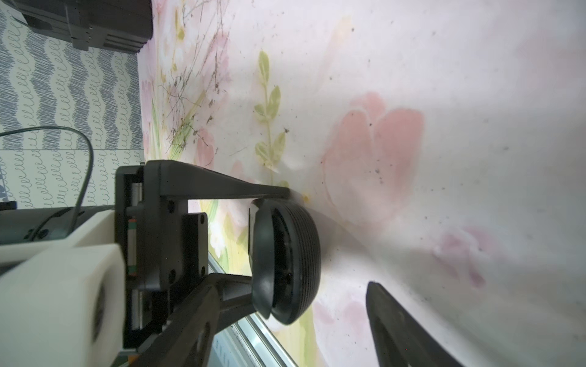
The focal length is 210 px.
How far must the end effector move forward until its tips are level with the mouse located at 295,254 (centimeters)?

1.3 centimeters.

